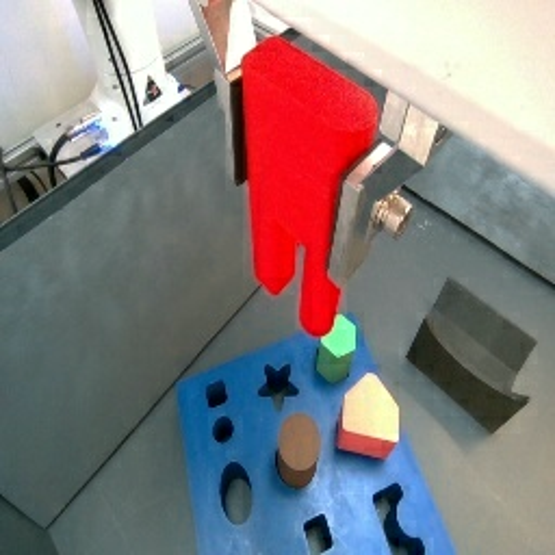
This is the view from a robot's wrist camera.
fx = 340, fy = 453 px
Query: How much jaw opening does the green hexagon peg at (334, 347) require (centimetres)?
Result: I'd estimate 3.6 centimetres.
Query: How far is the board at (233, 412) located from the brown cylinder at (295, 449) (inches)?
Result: approx 3.7 inches
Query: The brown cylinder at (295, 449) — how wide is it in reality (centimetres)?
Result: Somewhere near 3.6 centimetres.
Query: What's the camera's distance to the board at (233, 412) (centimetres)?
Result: It's roughly 37.9 centimetres from the lens.
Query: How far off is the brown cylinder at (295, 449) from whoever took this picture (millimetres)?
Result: About 311 millimetres.
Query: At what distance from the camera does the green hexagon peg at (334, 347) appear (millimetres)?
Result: Maybe 357 millimetres.
